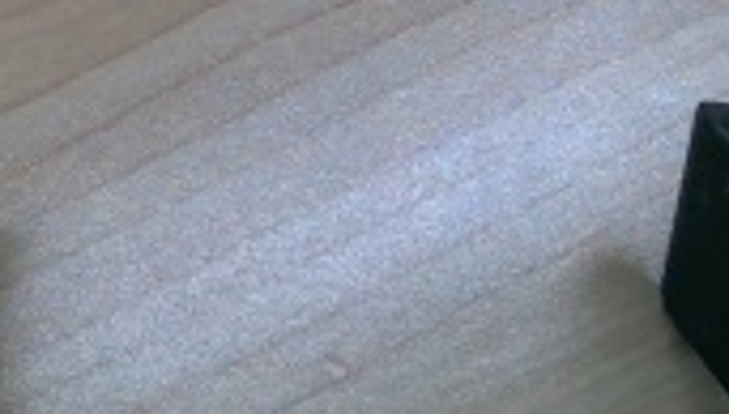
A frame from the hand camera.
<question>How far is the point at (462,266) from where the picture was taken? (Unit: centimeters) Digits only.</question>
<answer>10.8</answer>
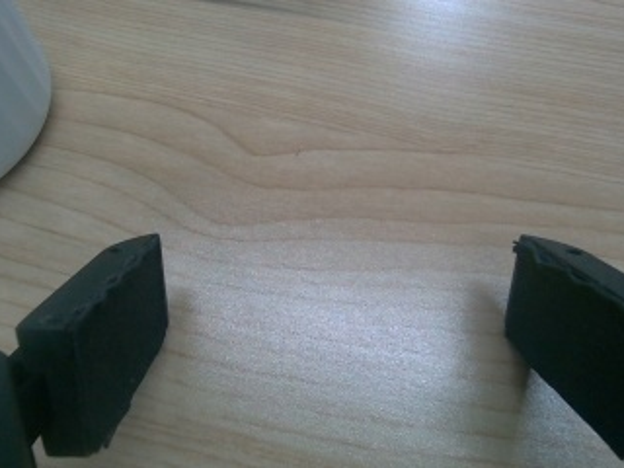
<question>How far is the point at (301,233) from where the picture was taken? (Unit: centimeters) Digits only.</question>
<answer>11.6</answer>
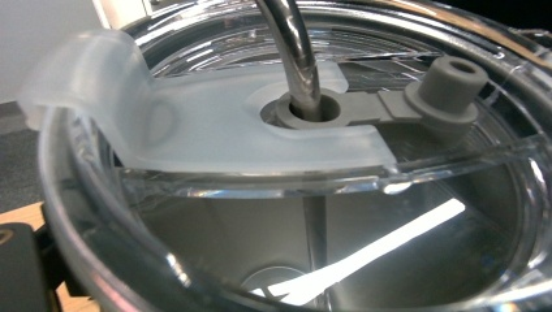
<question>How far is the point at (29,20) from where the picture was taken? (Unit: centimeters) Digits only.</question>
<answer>128.0</answer>
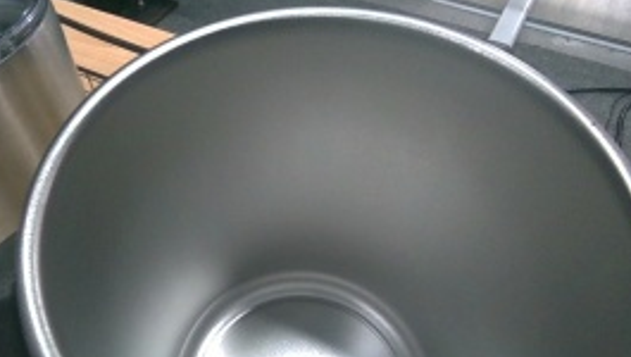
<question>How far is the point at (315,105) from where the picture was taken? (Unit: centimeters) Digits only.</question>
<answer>9.7</answer>
